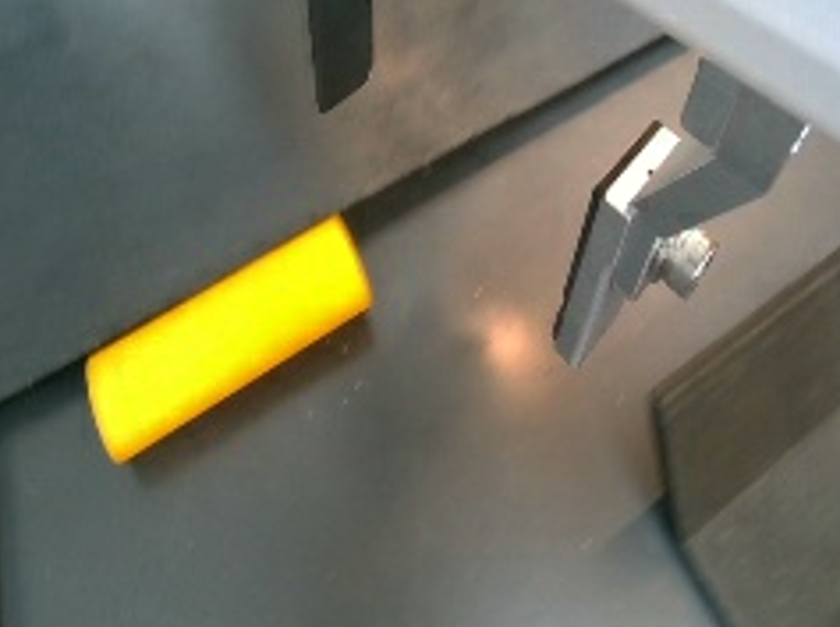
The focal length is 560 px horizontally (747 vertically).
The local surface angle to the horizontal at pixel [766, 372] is 50 deg.
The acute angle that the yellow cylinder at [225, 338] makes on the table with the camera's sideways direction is 30 deg.
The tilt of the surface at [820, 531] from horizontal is 0 deg.
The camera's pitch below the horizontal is 57 deg.
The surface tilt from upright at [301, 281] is 75 deg.
